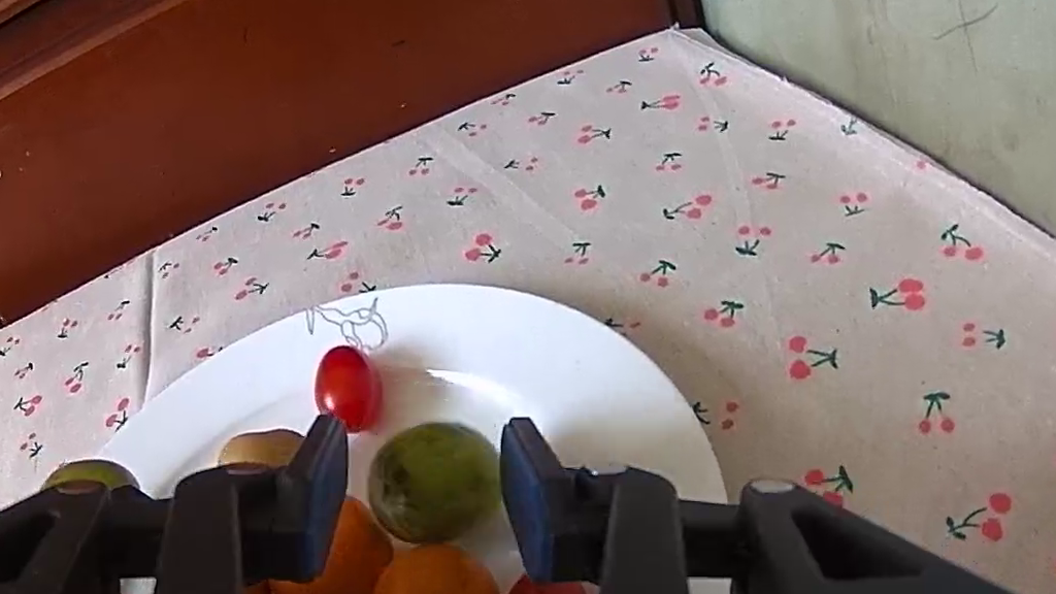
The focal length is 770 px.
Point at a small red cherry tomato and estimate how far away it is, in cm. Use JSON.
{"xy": [343, 387], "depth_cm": 22.2}
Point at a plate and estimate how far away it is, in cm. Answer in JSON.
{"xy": [475, 359], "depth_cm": 22.7}
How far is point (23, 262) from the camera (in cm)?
40.0
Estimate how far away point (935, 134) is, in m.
0.219
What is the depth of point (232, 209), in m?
0.374
